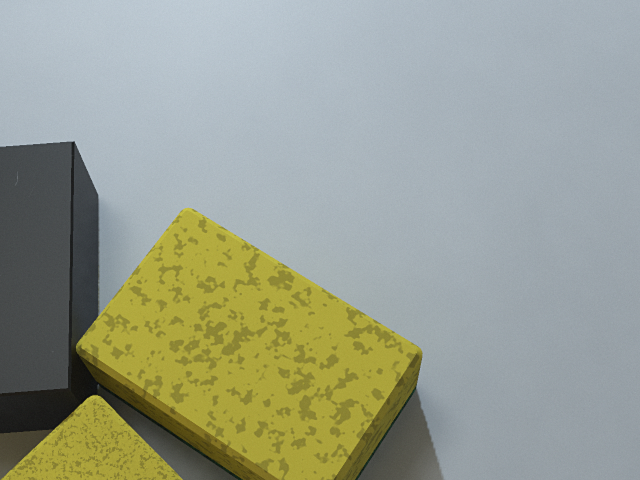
Input: For this image, determine the depth of the spot at pixel 424,266.
(a) 0.191 m (b) 0.419 m (c) 2.029 m (d) 0.922 m
Output: (b) 0.419 m
Input: Looking at this photo, what's the depth of the sponge near 249,359?
(a) 0.365 m (b) 0.212 m
Output: (a) 0.365 m
Input: Guess how far the spot at pixel 71,464 is from the lens.
(a) 0.353 m (b) 0.823 m (c) 0.539 m
Output: (a) 0.353 m
Input: Taking depth into account, what's the distance between the sponge near 249,359 and the spot at pixel 338,142?
(a) 0.111 m (b) 0.197 m (c) 0.062 m
Output: (a) 0.111 m
Input: Tell me: the spot at pixel 338,142 or the spot at pixel 397,370, which is nearer the camera?
(a) the spot at pixel 397,370 (b) the spot at pixel 338,142
Output: (a) the spot at pixel 397,370
Input: Give the depth of the spot at pixel 316,451 relative to the camera.
(a) 0.248 m (b) 0.353 m (c) 0.714 m (d) 0.502 m
Output: (b) 0.353 m
Input: Give me the range from the camera to the spot at pixel 622,396.
(a) 0.209 m (b) 0.398 m (c) 0.057 m (d) 0.109 m
Output: (b) 0.398 m
Input: The spot at pixel 630,394: less than 0.2 m from camera?
(a) Yes (b) No
Output: (b) No
